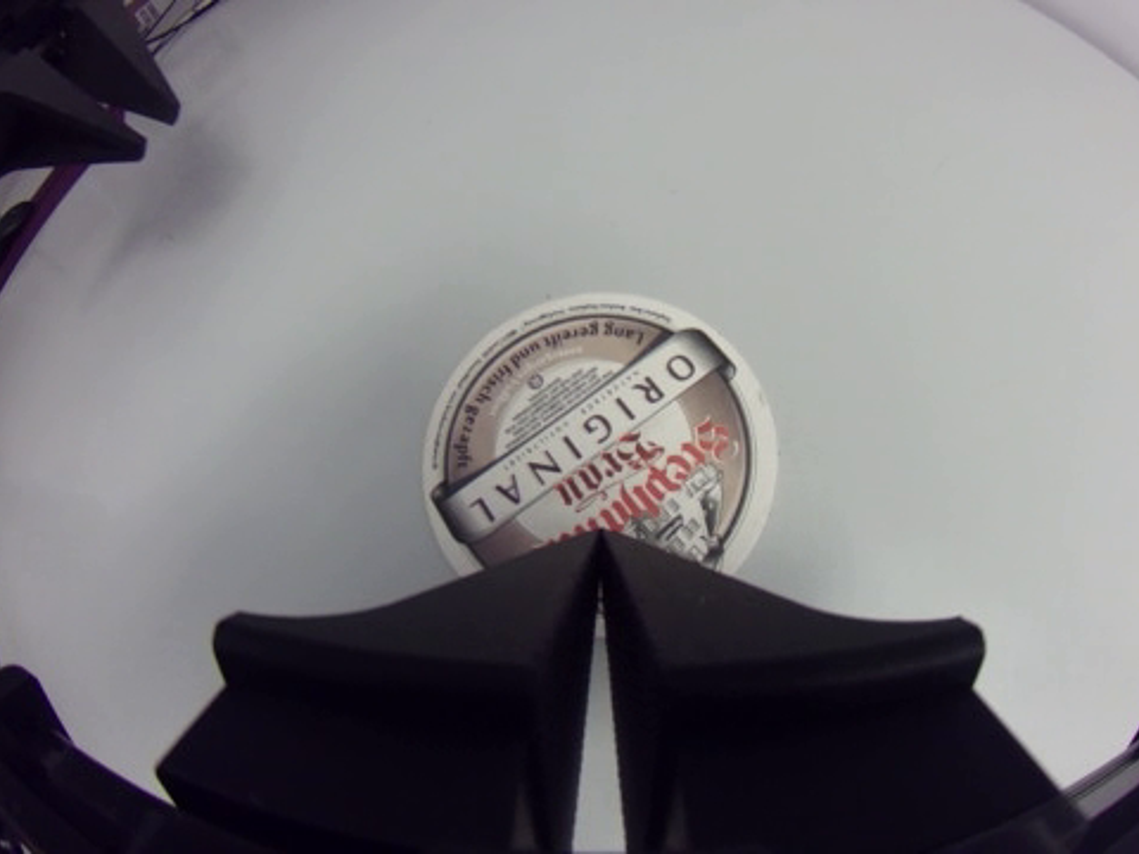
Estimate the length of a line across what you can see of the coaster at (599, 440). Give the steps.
Actual size ~ 10.1 cm
Edge pixels: (425, 436), (774, 433)
Size in the image = sqrt((774 - 425)**2 + (436 - 433)**2) = 349 px
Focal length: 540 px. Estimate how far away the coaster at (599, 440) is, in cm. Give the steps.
Depth = focal length * actual size / size in the image = 540 * 10.1 / 349 = 15.6 cm
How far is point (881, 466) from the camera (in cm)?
13.6
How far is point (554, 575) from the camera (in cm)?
9.4
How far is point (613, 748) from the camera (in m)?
0.116
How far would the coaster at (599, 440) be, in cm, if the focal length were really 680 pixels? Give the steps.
Depth = focal length * actual size / size in the image = 680 * 10.1 / 349 = 19.7 cm
